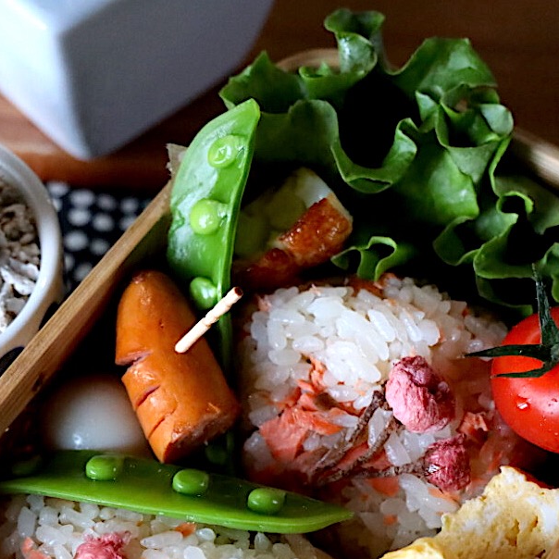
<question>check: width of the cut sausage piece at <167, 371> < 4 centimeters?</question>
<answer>yep</answer>
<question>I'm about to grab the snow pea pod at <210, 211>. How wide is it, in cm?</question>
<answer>1.3 centimeters</answer>
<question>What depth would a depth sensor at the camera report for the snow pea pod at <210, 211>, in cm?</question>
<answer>32.2 centimeters</answer>
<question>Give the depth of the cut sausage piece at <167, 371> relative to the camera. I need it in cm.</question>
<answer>32.2 centimeters</answer>
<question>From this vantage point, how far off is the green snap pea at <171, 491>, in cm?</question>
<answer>31.6 centimeters</answer>
